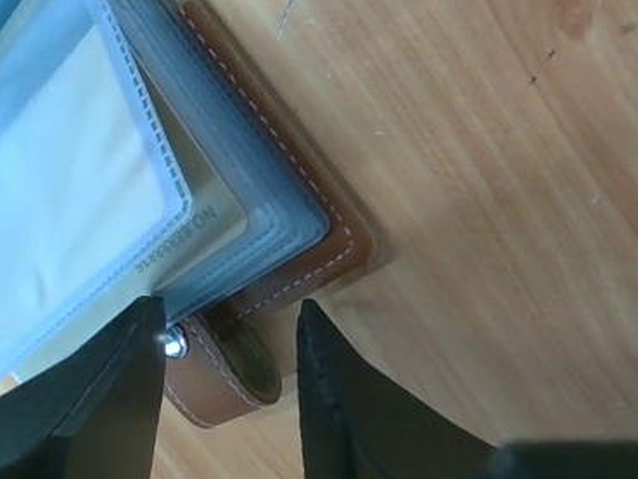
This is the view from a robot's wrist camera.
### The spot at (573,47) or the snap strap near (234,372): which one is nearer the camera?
Going with the spot at (573,47).

